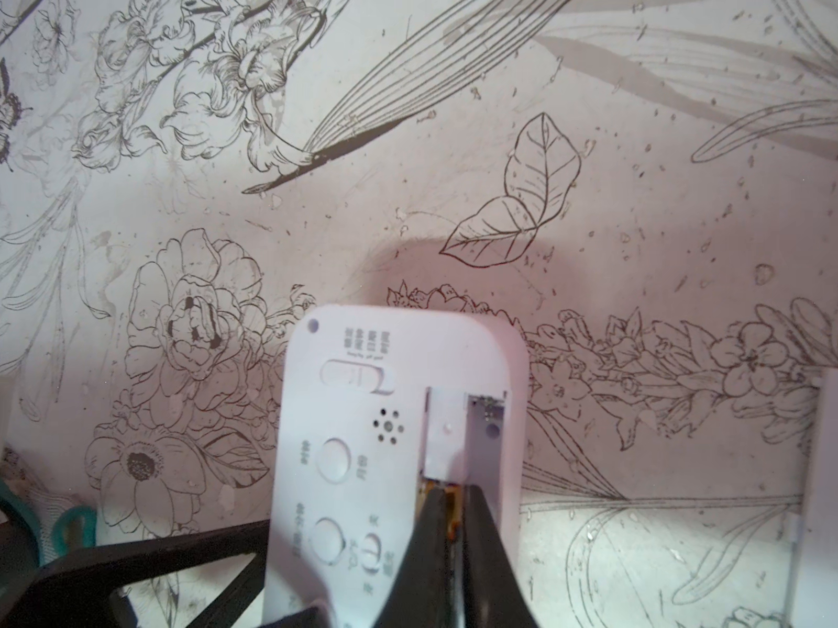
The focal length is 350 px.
**Which has fewer pixel columns between it and the image's right edge: the contacts or the buttons near (335, 459)?**
the contacts

**If someone looked at this image through the back of the sheet, on which side of the buttons near (335, 459) would they see the contacts, left or right?**
left

